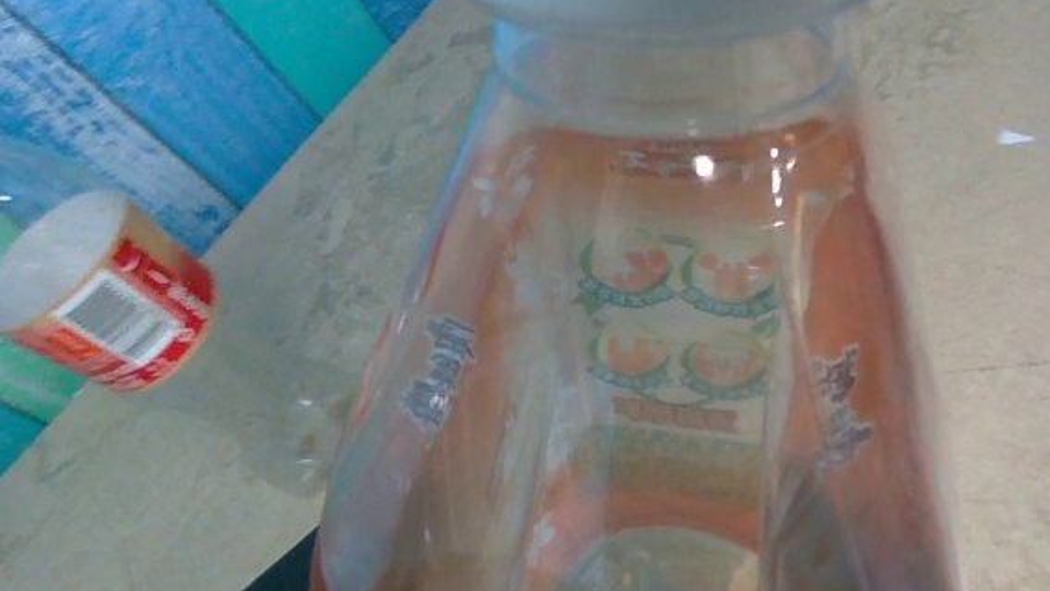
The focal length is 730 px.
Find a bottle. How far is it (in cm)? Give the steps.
Pixel: (104, 293)
Endpoints: (120, 389), (193, 256)
Size in the image = √((193 - 120)² + (389 - 256)²) = 152 px
True size ≈ 5.2 cm
Distance from the camera = focal length × true size / size in the image = 730 × 5.2 / 152 = 25.0 cm
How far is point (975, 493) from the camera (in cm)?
24.1
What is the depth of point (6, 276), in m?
0.216
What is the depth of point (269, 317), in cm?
44.3
